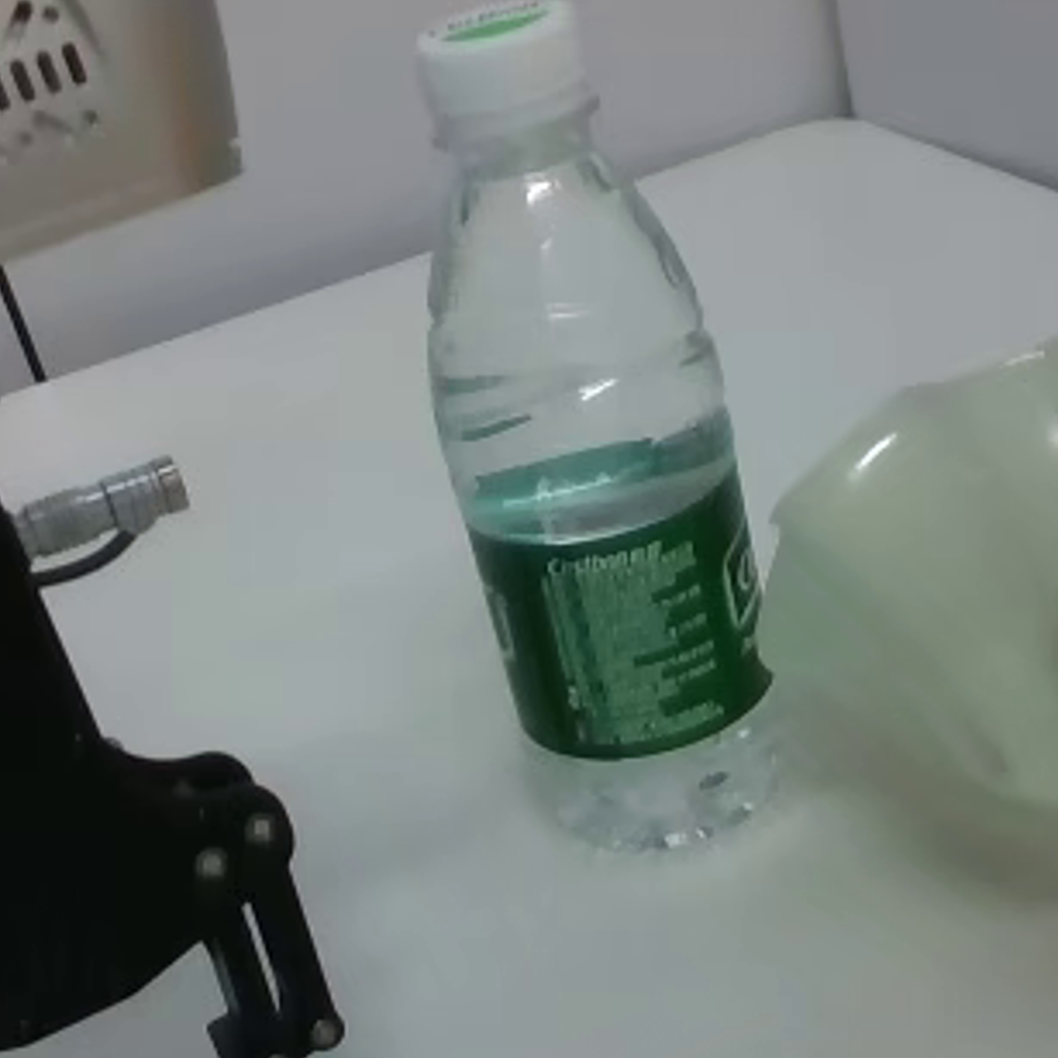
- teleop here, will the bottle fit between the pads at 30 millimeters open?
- Nope
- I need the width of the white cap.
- 29 millimeters
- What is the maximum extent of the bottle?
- 177 millimeters
